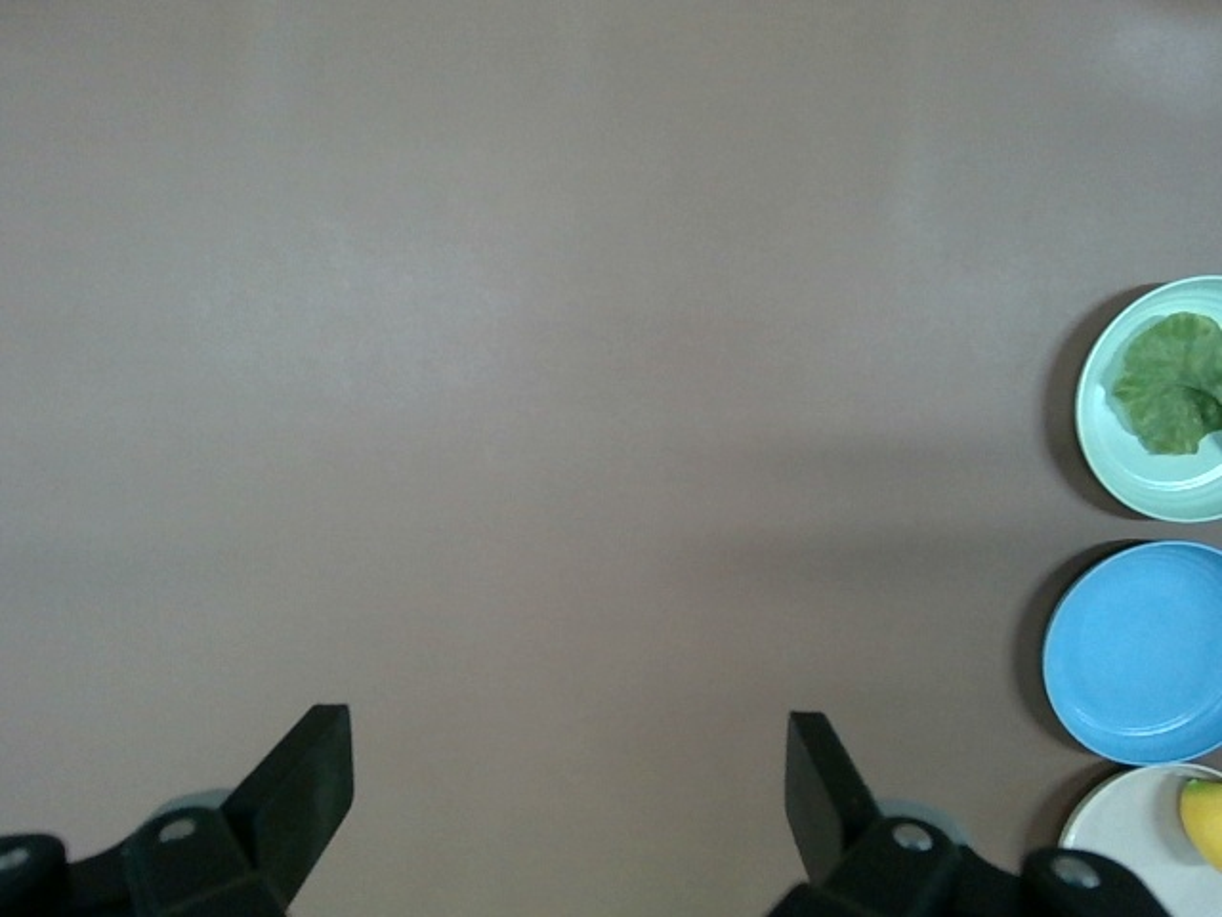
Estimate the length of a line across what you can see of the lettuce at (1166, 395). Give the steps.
True size ≈ 11.1 cm
Endpoints: (1166, 318), (1166, 453)
Size in the image = 453 - 318 = 135 px
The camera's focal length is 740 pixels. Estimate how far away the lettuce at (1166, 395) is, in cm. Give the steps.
Depth = focal length × true size / size in the image = 740 × 11.1 / 135 = 60.8 cm
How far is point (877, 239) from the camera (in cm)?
59.8
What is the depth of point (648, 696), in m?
0.64
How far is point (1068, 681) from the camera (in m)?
0.63
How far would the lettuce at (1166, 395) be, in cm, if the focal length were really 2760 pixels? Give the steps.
Depth = focal length × true size / size in the image = 2760 × 11.1 / 135 = 226.9 cm
